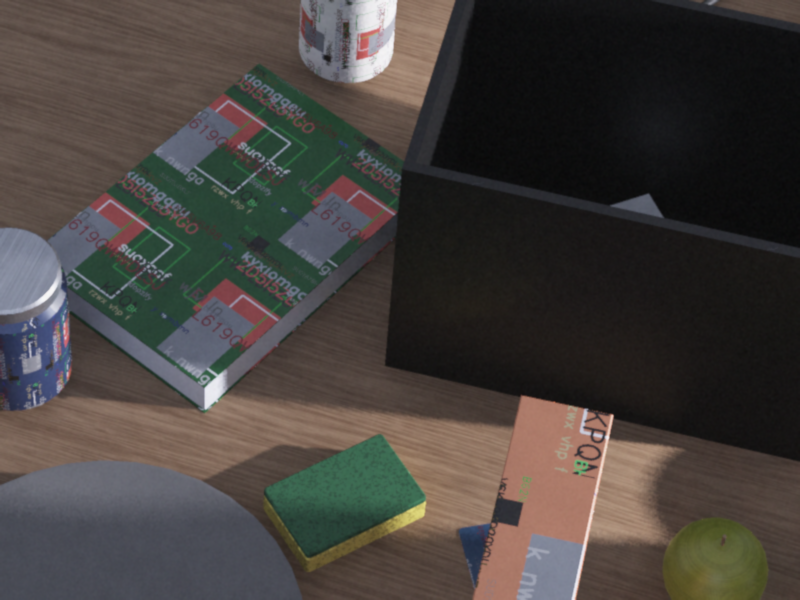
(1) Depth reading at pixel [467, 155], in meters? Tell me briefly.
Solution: Approximately 2.07 meters.
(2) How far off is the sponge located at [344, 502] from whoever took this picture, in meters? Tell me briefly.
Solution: It's roughly 1.88 meters from the lens.
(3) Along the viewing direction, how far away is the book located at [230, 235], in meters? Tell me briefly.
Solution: Around 2.00 meters.
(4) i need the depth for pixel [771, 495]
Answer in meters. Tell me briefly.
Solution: It's roughly 1.93 meters from the lens.
